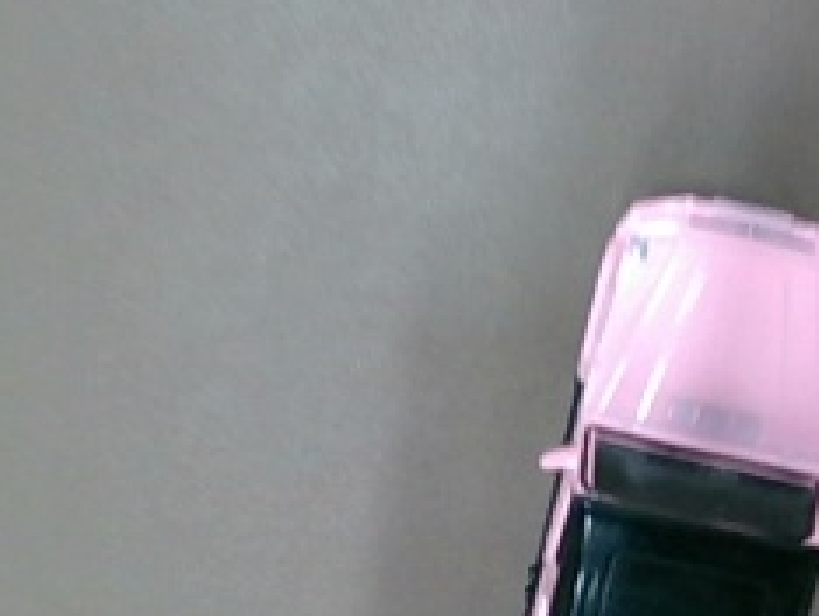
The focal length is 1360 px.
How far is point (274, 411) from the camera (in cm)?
26.9
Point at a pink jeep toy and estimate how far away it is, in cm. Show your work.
Position in the image: (729, 323)
Edges: (549, 524), (810, 603)
Apparent size = sqrt((810 - 549)^2 + (603 - 524)^2) = 273 px
Real size ≈ 4.5 cm
Distance from the camera = focal length * real size / apparent size = 1360 * 4.5 / 273 = 22.4 cm
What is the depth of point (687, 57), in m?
0.261
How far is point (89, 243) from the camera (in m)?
0.266
